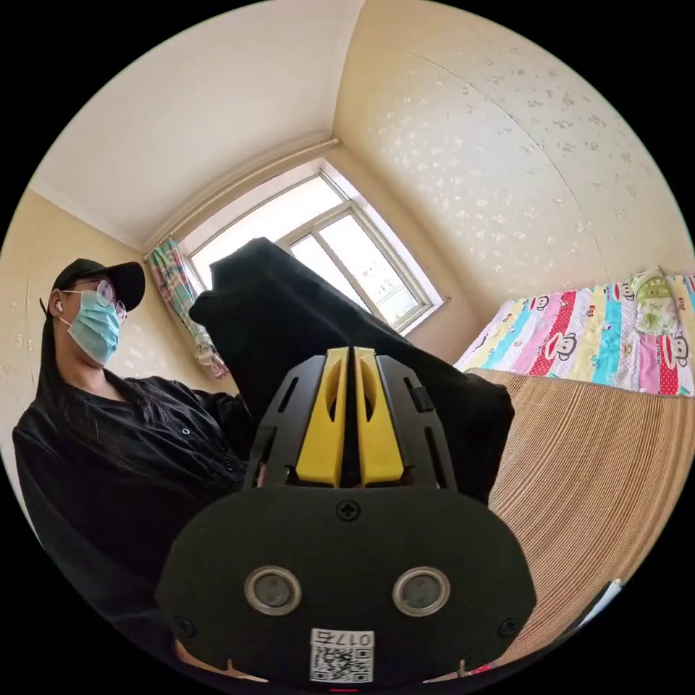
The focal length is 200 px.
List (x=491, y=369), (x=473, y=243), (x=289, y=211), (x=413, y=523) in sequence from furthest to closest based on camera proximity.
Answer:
1. (x=289, y=211)
2. (x=473, y=243)
3. (x=491, y=369)
4. (x=413, y=523)

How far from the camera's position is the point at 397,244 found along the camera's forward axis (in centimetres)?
171.1

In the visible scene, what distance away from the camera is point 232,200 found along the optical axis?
1.46 metres

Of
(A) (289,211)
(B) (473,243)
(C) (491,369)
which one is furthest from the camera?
(A) (289,211)

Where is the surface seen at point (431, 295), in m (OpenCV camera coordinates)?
(0.778, -0.555, 1.762)

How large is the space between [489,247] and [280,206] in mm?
1991

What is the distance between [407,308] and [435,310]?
1.005ft

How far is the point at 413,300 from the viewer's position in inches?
75.04

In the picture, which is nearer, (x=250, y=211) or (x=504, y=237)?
(x=504, y=237)

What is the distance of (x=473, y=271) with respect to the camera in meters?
1.45

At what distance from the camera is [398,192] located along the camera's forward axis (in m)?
1.51

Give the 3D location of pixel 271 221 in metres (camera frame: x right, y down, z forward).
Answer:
(-0.784, -1.361, 1.736)

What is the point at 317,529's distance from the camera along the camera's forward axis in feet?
0.13

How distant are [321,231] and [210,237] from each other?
120.2cm

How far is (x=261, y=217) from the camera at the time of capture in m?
1.72

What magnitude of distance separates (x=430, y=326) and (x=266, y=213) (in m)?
1.99

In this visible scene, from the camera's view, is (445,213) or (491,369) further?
(445,213)

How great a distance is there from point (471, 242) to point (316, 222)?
4.680 ft

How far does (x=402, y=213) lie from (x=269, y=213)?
1347 mm

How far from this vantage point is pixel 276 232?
1750mm

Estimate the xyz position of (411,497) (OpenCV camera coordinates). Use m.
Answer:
(0.017, 0.039, 0.047)

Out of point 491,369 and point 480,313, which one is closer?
point 491,369

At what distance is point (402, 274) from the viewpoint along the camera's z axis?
1850 mm
